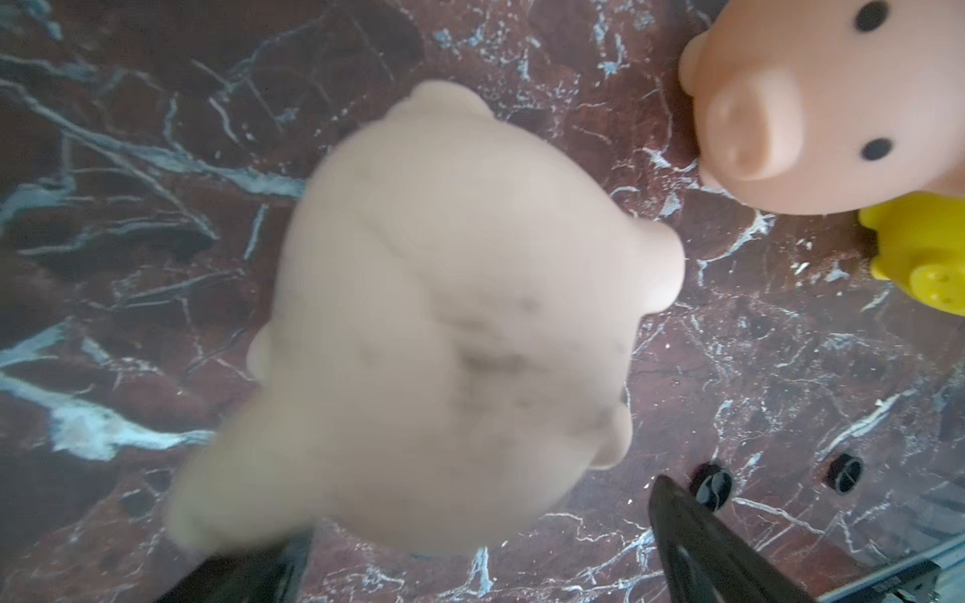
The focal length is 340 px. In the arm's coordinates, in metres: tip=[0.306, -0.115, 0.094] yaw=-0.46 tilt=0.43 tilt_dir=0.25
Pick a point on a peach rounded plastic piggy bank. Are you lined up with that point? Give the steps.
Peach rounded plastic piggy bank: pixel (826, 86)
Spot straight below the gripper: (429, 379)
Gap right in the picture ≈ 0.119 m
Gap up in the picture ≈ 0.111 m
Picture right, in the arm's axes = (cos(yaw), sin(yaw)) = (cos(-0.46), sin(-0.46)) = (0.896, -0.444)
Picture up, in the arm's axes = (-sin(yaw), cos(yaw)) = (0.444, 0.896)
Move = gap right · picture right + gap up · picture up = 0.119 · (0.896, -0.444) + 0.111 · (0.444, 0.896) = (0.156, 0.047) m
Goal = tip + move = (0.306, -0.115) + (0.156, 0.047) = (0.462, -0.068) m
Length of the move = √(0.156² + 0.047²) = 0.163 m
Lined up (within 0.02 m)? 0.163 ≥ 0.02, so no
